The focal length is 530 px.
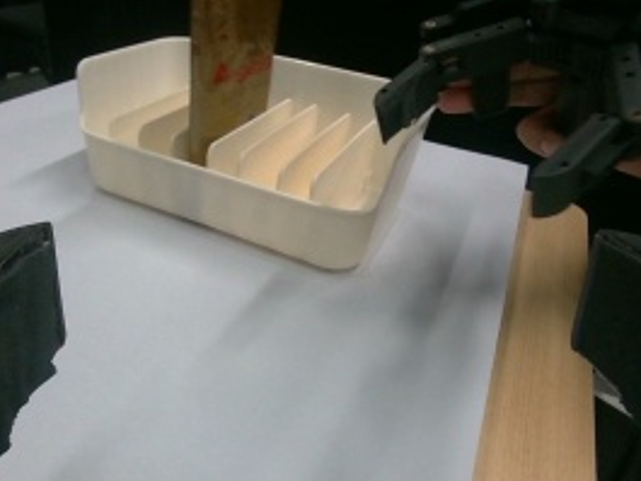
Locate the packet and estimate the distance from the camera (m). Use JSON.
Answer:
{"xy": [235, 35], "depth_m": 0.321}

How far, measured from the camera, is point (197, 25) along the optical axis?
1.019 feet

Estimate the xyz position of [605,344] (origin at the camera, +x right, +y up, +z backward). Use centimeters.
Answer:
(4.5, -1.6, -8.8)

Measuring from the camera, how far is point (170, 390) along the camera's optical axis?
0.242 meters

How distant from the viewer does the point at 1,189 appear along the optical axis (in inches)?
14.34

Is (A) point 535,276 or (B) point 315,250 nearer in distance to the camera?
(B) point 315,250

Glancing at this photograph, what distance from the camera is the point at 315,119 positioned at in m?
0.416

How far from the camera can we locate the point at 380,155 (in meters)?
0.419

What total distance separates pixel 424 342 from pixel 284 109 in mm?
211

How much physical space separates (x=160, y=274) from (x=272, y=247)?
7.3 cm

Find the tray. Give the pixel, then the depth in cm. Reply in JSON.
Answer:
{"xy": [216, 196], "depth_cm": 33.2}

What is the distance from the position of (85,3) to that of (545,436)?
4.927ft

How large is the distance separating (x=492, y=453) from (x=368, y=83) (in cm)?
26.4

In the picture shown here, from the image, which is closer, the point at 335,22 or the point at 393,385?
the point at 393,385

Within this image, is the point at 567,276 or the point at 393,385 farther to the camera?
the point at 567,276

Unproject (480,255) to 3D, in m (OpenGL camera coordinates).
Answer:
(0.111, -0.010, -0.383)

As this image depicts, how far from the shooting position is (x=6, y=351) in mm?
73

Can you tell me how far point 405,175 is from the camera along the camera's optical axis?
37.6cm

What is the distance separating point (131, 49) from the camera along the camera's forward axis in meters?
0.394
